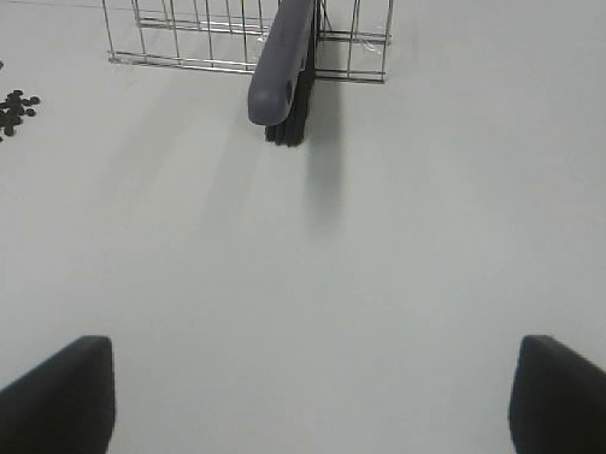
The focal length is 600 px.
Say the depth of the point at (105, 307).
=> Somewhere near 43.2cm.
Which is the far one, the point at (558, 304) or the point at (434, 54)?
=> I'd go with the point at (434, 54).
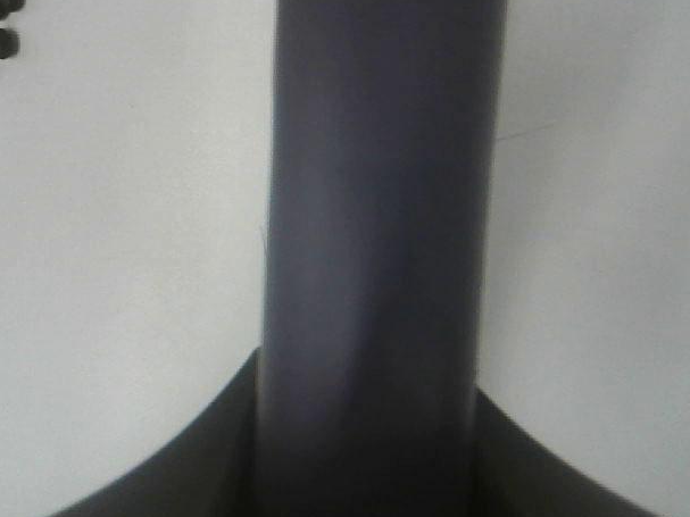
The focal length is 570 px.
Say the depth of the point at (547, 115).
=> Somewhere near 22.6cm.
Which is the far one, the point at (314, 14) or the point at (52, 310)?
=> I'd go with the point at (52, 310).
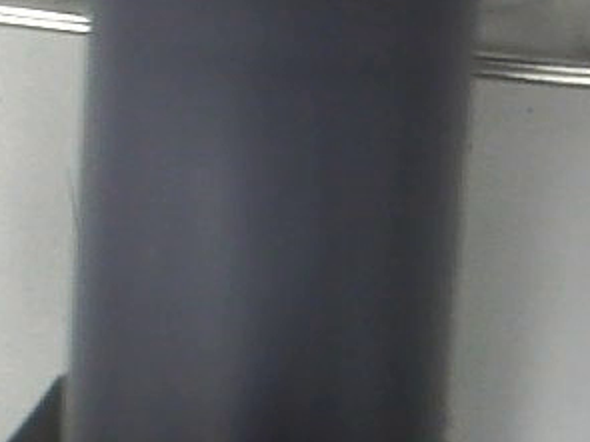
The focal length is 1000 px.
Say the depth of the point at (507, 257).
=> Somewhere near 18.5cm.
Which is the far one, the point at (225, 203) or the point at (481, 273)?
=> I'd go with the point at (481, 273).
